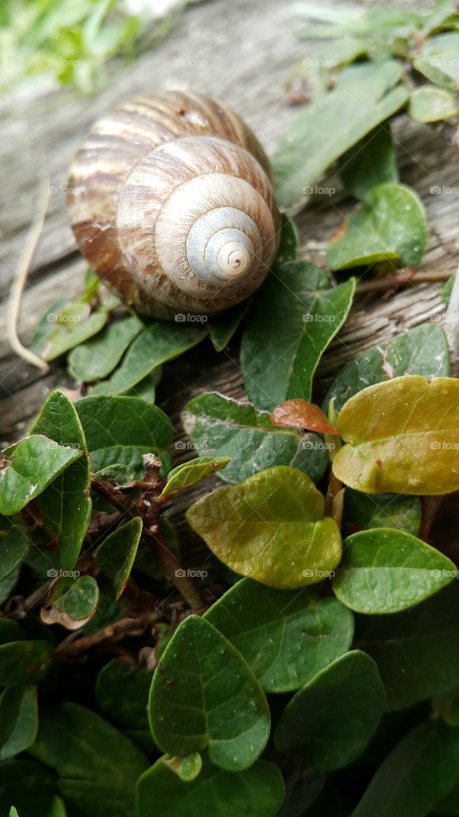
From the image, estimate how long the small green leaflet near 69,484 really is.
~2.3 centimetres.
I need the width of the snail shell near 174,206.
~3.3 centimetres.
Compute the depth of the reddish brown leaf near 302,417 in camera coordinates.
~12.7 centimetres.
